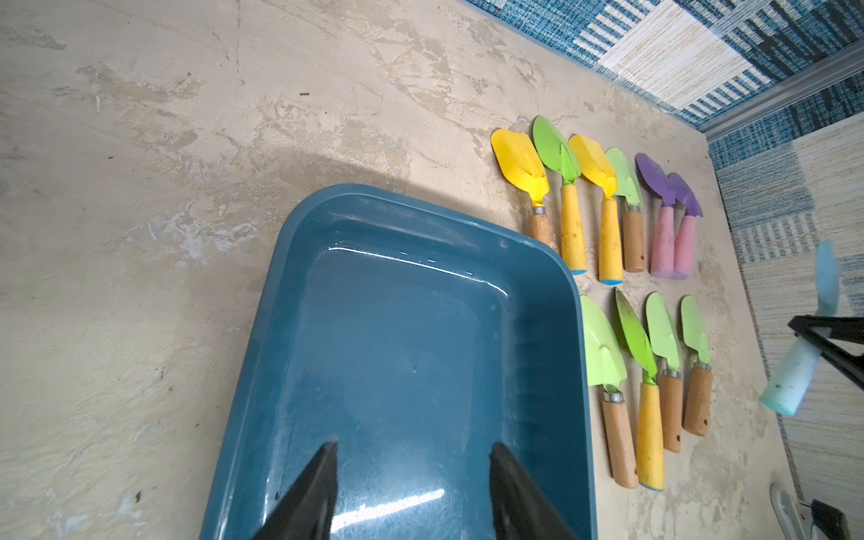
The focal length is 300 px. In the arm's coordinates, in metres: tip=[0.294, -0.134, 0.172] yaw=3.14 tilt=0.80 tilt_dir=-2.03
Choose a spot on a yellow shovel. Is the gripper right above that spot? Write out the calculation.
Yellow shovel: at (520, 164)
Where the gripper would land: (337, 378)
Error right in the picture ~ 0.180 m
Error up in the picture ~ 0.200 m
Picture right, in the arm's axes = (cos(yaw), sin(yaw)) = (cos(3.14), sin(3.14)) = (-1.000, 0.002)
Picture up, in the arm's axes = (-sin(yaw), cos(yaw)) = (-0.002, -1.000)
Move = error right * picture right + error up * picture up = 0.180 * (-1.000, 0.002) + 0.200 * (-0.002, -1.000) = (-0.180, -0.200) m
Target = tip + move = (0.294, -0.134) + (-0.180, -0.200) = (0.114, -0.334) m
Distance to move = sqrt((-0.180)**2 + (-0.200)**2) = 0.269 m
Lined up (within 0.02 m)? 0.269 >= 0.02, so no
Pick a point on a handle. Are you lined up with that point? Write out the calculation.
Handle: at (571, 216)
Where the gripper would land: (337, 378)
Error right in the picture ~ 0.253 m
Error up in the picture ~ 0.155 m
Picture right, in the arm's axes = (cos(yaw), sin(yaw)) = (cos(3.14), sin(3.14)) = (-1.000, 0.002)
Picture up, in the arm's axes = (-sin(yaw), cos(yaw)) = (-0.002, -1.000)
Move = error right * picture right + error up * picture up = 0.253 * (-1.000, 0.002) + 0.155 * (-0.002, -1.000) = (-0.253, -0.154) m
Target = tip + move = (0.294, -0.134) + (-0.253, -0.154) = (0.041, -0.288) m
Distance to move = sqrt((-0.253)**2 + (-0.154)**2) = 0.296 m
Lined up (within 0.02 m)? 0.296 >= 0.02, so no
